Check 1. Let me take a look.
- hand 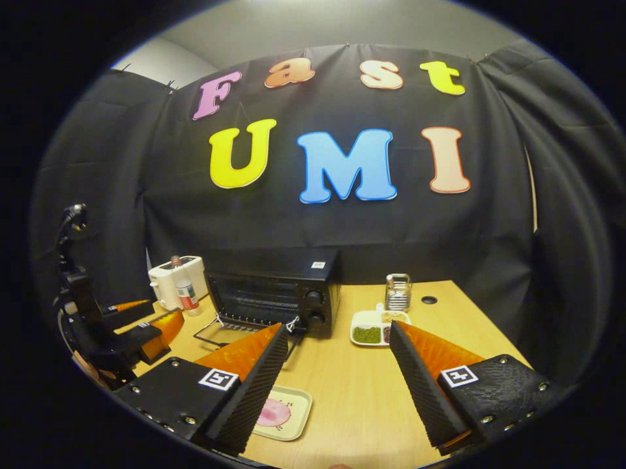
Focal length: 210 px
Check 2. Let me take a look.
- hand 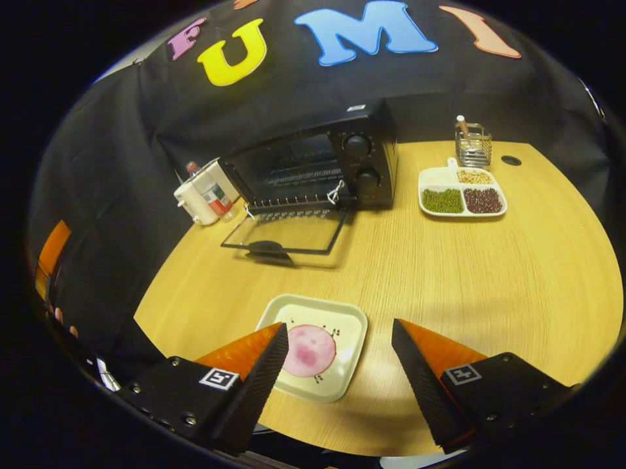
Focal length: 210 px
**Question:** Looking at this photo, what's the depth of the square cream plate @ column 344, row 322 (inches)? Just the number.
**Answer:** 9

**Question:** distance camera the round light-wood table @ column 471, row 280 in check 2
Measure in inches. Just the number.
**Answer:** 8

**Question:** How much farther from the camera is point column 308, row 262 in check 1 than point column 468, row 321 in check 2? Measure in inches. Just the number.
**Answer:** 15

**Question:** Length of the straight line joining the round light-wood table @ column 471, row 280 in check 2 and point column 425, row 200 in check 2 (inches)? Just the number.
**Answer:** 7

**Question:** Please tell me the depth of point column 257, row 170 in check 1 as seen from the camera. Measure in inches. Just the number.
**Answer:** 30

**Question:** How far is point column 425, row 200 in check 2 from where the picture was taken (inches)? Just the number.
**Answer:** 12

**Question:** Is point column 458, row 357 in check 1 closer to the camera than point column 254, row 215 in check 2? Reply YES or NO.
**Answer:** YES

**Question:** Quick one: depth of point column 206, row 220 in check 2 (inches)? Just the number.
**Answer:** 24

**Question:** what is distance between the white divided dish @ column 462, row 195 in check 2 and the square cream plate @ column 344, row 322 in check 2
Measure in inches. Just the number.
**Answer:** 12

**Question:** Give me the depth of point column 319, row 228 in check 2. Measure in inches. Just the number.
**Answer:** 13

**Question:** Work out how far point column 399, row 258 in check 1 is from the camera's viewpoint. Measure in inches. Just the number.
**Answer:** 27

